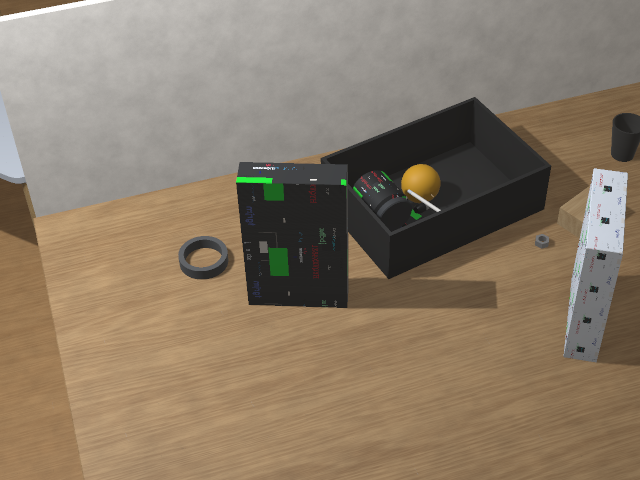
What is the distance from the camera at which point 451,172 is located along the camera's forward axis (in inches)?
94.13

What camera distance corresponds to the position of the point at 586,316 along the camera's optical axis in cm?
194.6

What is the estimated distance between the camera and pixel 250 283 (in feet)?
6.883

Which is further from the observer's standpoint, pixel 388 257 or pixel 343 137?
pixel 343 137

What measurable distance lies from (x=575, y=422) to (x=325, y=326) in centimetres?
48.7

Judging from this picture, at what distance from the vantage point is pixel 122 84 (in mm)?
2550

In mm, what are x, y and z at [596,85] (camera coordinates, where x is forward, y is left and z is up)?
(3020, -747, 417)

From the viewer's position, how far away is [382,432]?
75.96 inches

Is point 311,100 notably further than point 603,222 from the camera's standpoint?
Yes

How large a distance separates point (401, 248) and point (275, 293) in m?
0.256

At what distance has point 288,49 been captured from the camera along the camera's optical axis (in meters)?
2.625

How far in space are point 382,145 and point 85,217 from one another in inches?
24.98

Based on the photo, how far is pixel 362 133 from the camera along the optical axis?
9.446 feet

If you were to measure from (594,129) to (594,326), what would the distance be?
67.1cm

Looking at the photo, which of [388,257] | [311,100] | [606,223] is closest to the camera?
[606,223]

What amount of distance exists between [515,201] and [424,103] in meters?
0.704

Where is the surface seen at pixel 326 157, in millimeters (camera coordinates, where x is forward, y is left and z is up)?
(2257, -13, 167)

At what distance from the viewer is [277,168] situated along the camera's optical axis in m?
1.938

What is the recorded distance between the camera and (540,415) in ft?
6.387

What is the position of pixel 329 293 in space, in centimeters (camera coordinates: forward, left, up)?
(210.4, -1.8, -10.1)

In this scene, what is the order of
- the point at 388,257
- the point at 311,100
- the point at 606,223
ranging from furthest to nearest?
the point at 311,100
the point at 388,257
the point at 606,223

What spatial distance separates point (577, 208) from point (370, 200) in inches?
16.67

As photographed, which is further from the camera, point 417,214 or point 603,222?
point 417,214
